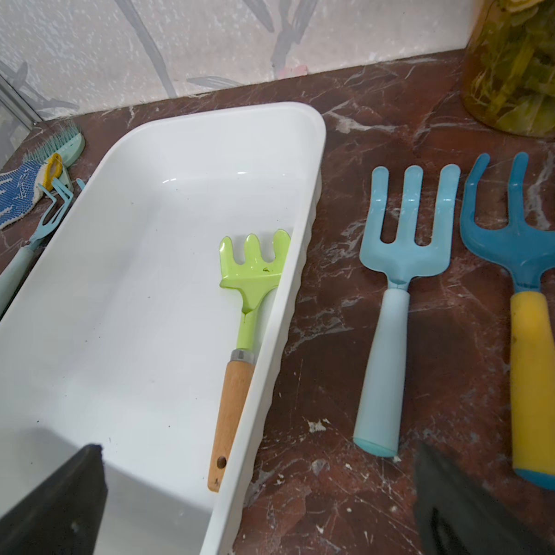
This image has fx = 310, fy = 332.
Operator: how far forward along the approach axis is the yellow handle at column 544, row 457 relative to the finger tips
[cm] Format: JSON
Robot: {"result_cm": 4.2}
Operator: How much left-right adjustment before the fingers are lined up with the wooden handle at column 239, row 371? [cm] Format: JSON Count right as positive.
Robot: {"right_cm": -1.3}
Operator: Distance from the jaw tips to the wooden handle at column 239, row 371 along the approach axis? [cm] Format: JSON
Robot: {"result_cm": 11.6}
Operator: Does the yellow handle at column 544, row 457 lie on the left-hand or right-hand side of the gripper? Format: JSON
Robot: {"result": "right"}
